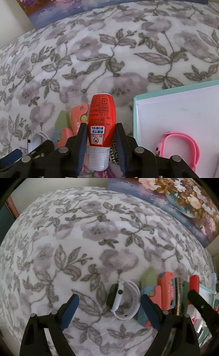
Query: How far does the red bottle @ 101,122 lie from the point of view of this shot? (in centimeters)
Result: 11.2 cm
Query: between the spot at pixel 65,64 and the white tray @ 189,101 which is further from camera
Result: The spot at pixel 65,64
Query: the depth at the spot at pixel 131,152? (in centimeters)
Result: 7.4 cm
